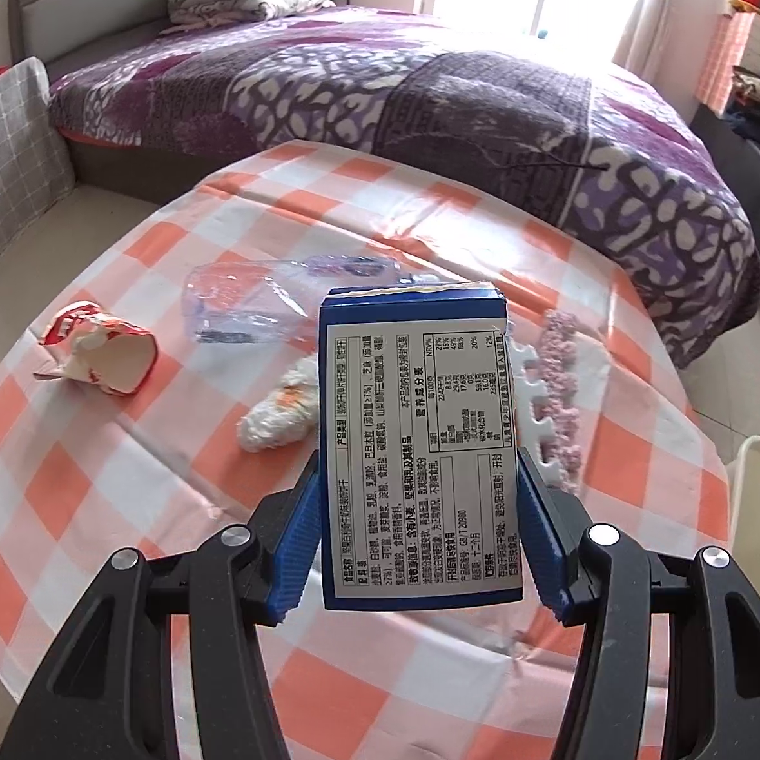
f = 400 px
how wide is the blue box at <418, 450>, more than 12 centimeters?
no

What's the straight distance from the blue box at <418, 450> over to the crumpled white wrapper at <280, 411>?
about 13.8 centimeters

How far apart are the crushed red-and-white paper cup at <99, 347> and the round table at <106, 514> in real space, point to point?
about 11.1 centimeters

